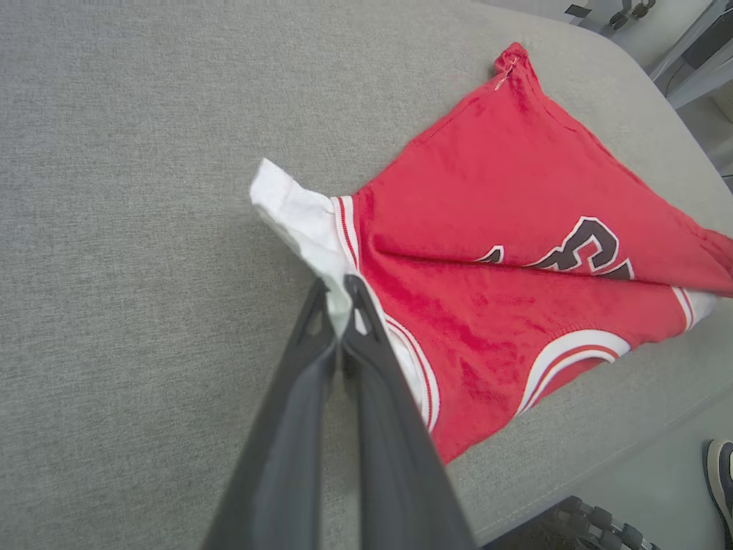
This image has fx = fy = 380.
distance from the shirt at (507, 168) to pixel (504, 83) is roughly 101 millimetres
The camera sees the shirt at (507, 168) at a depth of 294 millimetres.
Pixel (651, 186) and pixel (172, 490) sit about 499 millimetres from each other.
